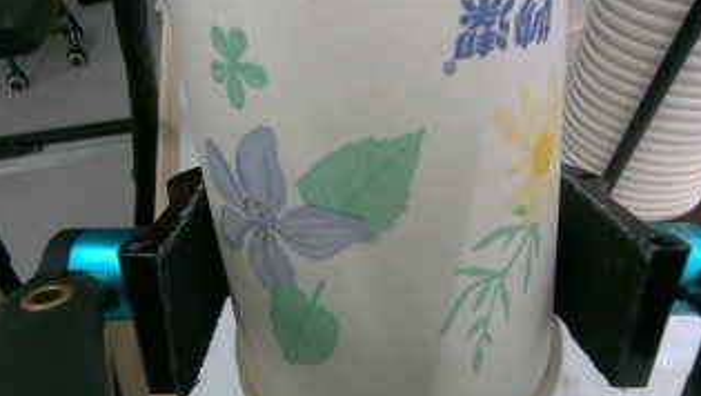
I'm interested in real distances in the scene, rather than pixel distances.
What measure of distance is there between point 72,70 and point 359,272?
6.687 ft

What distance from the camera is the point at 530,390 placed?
9.2 centimetres

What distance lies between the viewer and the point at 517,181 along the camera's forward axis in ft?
0.236

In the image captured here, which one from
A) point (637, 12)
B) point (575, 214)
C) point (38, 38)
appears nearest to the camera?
point (575, 214)

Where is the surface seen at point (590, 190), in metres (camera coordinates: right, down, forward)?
(0.046, -0.001, 0.094)

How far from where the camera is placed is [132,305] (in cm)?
7.7

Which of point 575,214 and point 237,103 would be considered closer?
point 237,103

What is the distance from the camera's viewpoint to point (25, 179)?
1324 millimetres

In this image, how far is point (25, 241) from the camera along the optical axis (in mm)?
1148

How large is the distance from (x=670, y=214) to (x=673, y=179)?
2.4 centimetres

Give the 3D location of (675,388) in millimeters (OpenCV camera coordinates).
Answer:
(121, 71, 177)

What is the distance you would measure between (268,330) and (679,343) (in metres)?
0.184

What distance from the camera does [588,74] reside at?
20.5 centimetres

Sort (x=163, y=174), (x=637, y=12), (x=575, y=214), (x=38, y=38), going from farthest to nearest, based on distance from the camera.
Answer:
(x=38, y=38)
(x=163, y=174)
(x=637, y=12)
(x=575, y=214)

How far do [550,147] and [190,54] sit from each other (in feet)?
0.183

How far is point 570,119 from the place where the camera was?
22.4cm

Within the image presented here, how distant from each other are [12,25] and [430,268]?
34.9 centimetres

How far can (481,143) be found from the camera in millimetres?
66

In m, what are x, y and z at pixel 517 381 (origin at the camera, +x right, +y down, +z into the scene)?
(0.031, 0.034, 0.088)

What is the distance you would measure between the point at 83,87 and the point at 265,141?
188.4 centimetres

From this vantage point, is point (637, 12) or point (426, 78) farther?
point (637, 12)

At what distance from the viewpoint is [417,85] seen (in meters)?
0.061

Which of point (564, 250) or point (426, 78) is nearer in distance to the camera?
point (426, 78)
